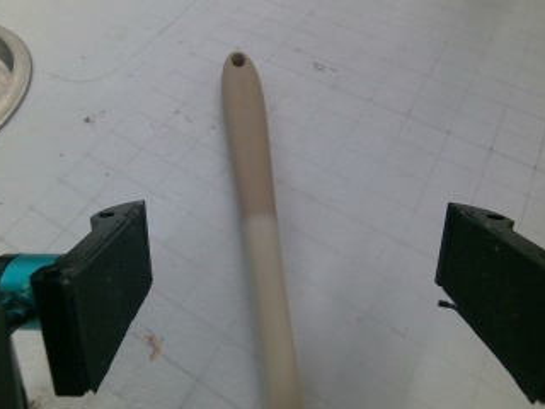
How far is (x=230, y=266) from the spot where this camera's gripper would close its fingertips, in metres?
0.064

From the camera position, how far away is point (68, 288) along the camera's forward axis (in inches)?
2.42

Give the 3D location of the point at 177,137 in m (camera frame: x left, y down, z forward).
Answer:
(0.054, -0.038, 0.208)

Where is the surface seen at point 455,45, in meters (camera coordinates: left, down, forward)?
(-0.124, -0.108, 0.255)

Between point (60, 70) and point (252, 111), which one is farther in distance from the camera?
point (60, 70)

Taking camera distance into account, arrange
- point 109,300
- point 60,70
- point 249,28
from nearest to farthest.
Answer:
point 109,300
point 60,70
point 249,28

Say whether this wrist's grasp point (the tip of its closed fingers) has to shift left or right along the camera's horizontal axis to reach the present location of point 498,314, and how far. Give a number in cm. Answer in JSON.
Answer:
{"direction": "right", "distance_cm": 4.3}

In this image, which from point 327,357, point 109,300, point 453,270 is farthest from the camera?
point 327,357

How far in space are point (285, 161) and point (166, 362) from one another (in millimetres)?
114

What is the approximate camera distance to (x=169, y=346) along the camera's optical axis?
0.151 m

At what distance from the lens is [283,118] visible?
21.6cm

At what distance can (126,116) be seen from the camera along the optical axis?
21.4 centimetres

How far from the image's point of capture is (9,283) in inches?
2.68

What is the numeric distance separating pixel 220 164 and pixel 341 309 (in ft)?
0.315

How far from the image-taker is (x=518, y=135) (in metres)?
0.215

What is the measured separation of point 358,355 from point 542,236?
11.0cm

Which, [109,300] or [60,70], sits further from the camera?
[60,70]

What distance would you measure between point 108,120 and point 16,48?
0.320 ft

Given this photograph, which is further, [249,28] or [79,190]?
[249,28]

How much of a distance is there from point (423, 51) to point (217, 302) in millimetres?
211

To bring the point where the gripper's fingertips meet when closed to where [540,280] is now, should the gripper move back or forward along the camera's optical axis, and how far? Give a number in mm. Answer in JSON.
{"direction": "back", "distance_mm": 44}

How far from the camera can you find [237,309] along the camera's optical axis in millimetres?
160

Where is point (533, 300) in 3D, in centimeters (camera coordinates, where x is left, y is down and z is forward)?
(-4.9, 1.8, 7.1)

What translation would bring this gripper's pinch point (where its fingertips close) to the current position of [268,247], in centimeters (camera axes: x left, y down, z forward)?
(0.7, 1.3, 5.7)

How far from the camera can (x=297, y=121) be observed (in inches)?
8.47

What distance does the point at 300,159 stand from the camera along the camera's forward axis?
0.201m
